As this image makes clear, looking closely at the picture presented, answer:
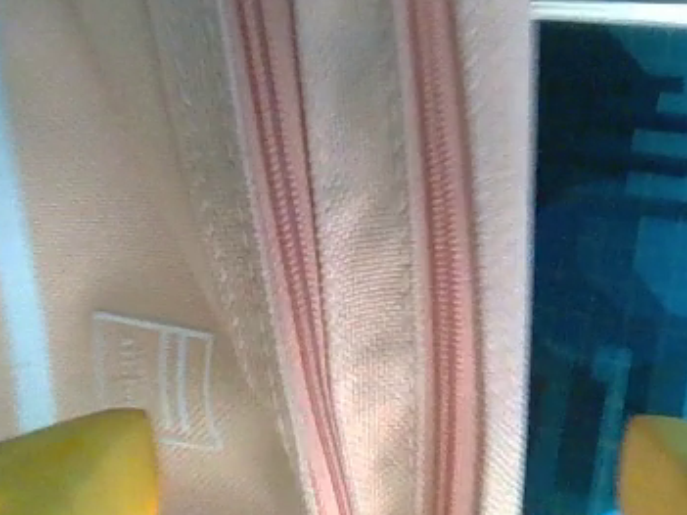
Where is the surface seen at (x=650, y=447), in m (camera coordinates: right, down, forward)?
(0.034, 0.021, 0.084)

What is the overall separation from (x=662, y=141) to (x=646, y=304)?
161 mm

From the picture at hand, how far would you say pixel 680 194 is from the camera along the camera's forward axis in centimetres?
72.4

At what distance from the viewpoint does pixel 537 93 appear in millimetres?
788

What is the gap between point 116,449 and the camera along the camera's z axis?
0.084 meters

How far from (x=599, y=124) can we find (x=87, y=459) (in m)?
0.755

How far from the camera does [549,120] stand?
0.781m

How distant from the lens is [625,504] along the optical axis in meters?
0.094

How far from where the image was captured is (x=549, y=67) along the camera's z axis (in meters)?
0.786

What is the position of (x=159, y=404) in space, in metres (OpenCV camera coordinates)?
(-0.033, 0.026, 0.141)

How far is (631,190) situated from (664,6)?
0.610 feet

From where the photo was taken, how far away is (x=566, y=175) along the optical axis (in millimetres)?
768

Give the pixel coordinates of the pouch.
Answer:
(300, 196)

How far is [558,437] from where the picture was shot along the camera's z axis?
745 millimetres

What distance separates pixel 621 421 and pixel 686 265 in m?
0.160
